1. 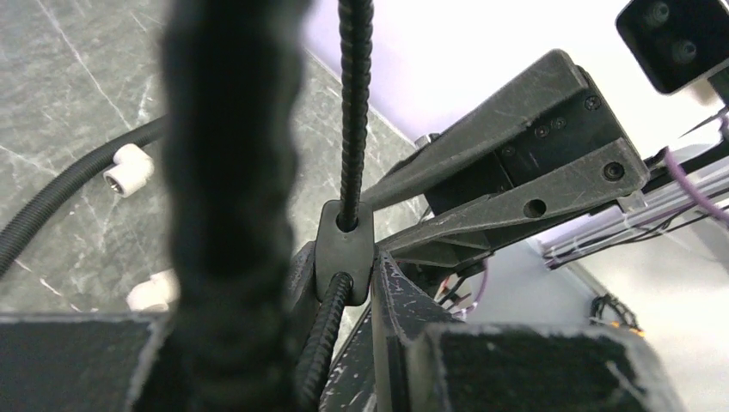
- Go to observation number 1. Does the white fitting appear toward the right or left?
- Left.
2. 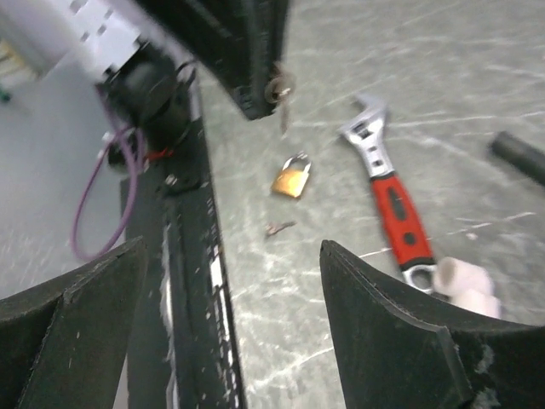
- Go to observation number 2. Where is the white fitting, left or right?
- Right.
